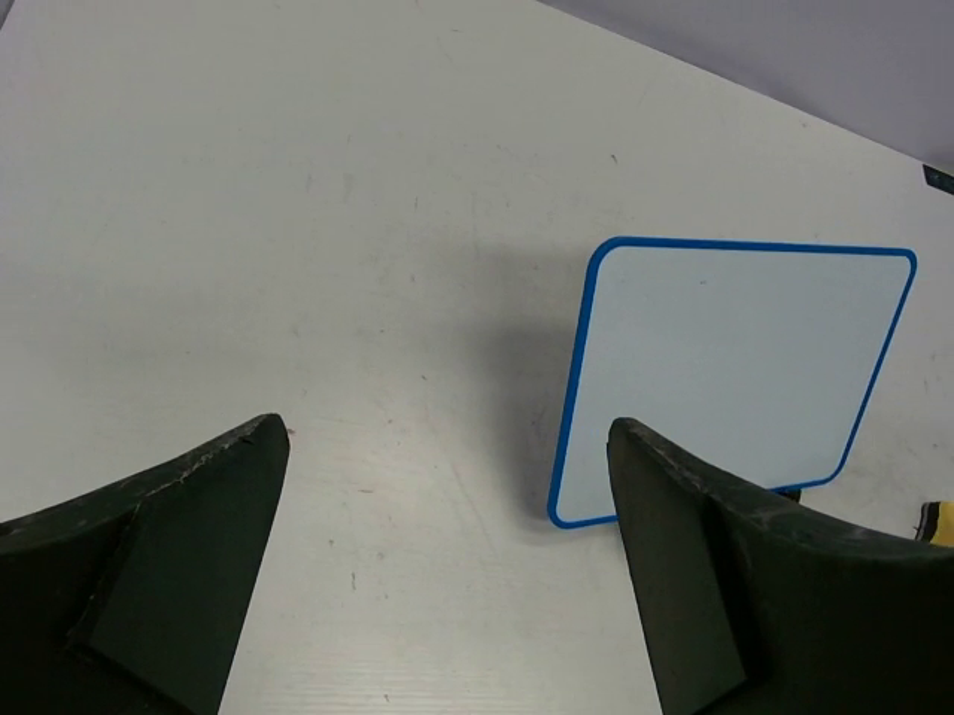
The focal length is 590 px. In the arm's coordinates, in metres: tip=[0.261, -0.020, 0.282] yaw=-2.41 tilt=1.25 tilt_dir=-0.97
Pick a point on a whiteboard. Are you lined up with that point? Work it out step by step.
Whiteboard: at (743, 349)
Going straight down, the gripper lands at: (315, 513)
Offset right in the image ≈ 0.280 m
Offset up in the image ≈ 0.118 m
Image right, in the arm's axes = (cos(yaw), sin(yaw)) = (cos(-2.41), sin(-2.41)) = (-0.744, -0.668)
Image up, in the arm's axes = (-sin(yaw), cos(yaw)) = (0.668, -0.744)
Move = offset right × image right + offset up × image up = 0.280 × (-0.744, -0.668) + 0.118 × (0.668, -0.744) = (-0.129, -0.275) m
Target = tip + move = (0.261, -0.020) + (-0.129, -0.275) = (0.132, -0.295) m
Distance to move = √((-0.129)² + (-0.275)²) = 0.304 m
Lined up (within 0.02 m)? 0.304 ≥ 0.02, so no
